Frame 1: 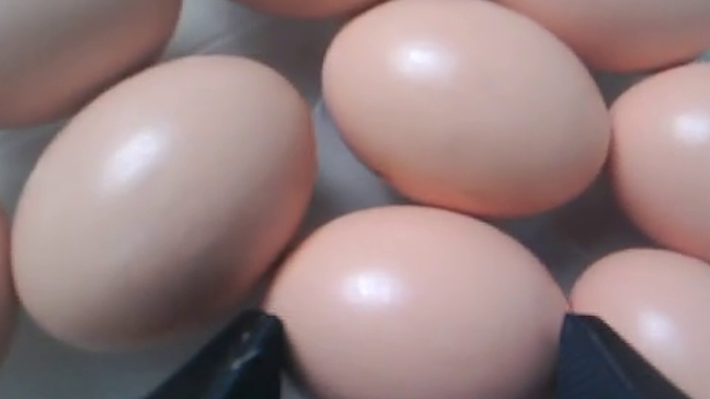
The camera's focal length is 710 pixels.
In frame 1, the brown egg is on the left.
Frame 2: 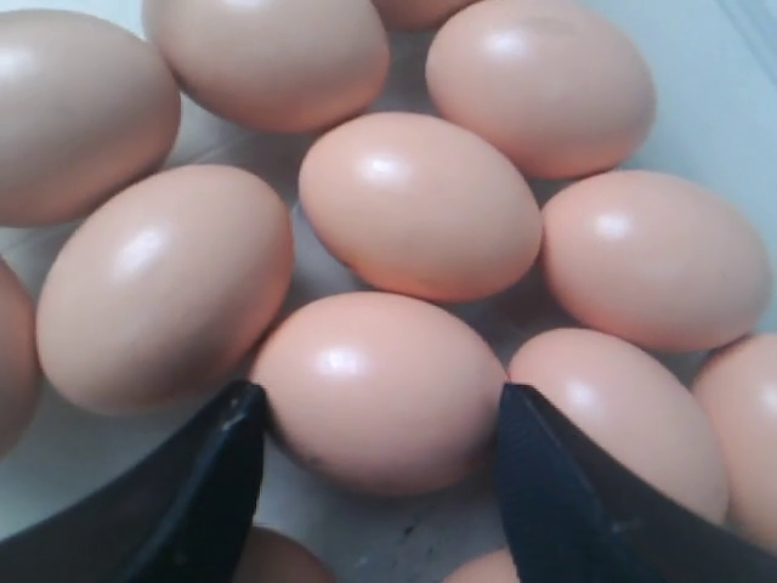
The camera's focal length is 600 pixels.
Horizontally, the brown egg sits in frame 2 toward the left.
